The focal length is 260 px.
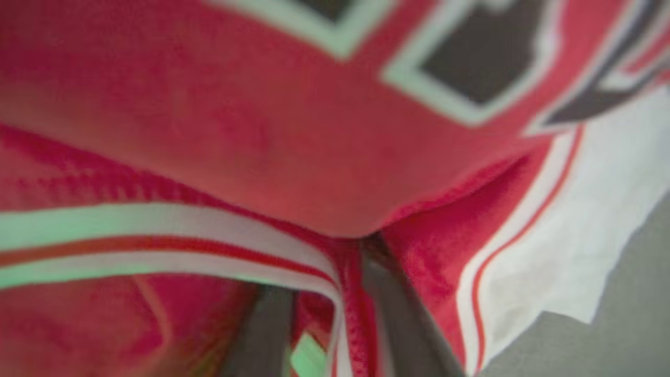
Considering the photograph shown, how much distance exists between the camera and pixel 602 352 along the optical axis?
0.168m

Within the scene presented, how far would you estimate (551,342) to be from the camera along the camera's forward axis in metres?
0.154

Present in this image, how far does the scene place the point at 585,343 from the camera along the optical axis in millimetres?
162

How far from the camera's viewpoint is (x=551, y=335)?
0.502ft

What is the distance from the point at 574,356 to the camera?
162mm

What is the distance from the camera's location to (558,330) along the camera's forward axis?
0.502 feet
